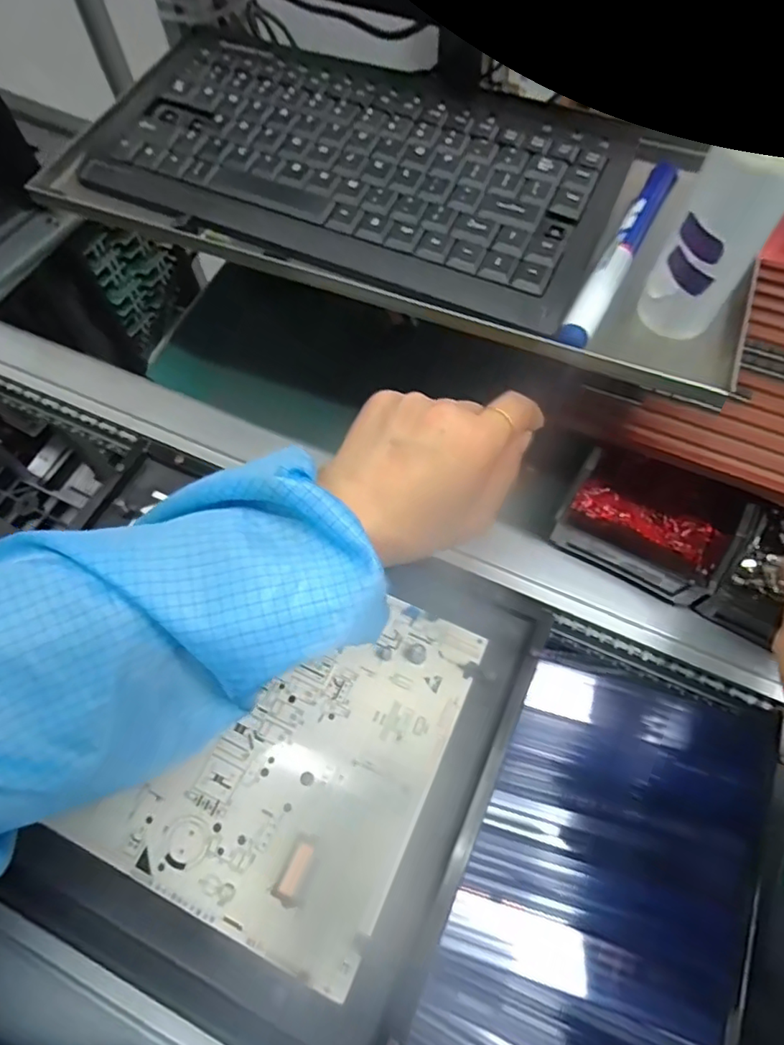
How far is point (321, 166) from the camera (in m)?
0.323
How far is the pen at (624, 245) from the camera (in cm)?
30.6
